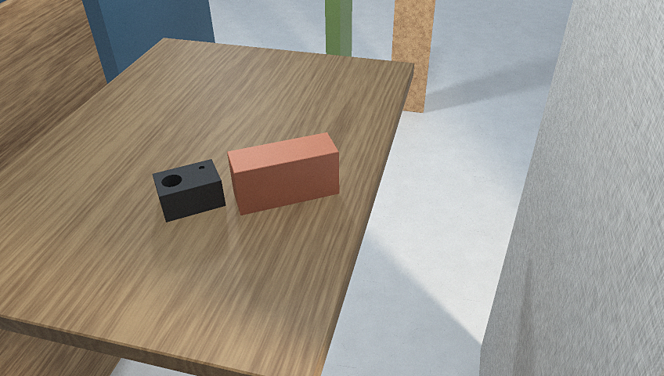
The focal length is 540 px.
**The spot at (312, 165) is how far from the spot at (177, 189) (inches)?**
7.1 in

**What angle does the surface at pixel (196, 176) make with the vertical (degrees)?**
90°

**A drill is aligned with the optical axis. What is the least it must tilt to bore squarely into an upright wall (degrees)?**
39°

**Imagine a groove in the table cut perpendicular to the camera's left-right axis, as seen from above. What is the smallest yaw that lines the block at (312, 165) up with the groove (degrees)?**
72°

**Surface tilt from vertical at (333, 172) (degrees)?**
0°

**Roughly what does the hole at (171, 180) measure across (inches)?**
1.1 in

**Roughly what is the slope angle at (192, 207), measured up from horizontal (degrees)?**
90°

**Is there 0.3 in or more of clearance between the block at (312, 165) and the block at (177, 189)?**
Yep

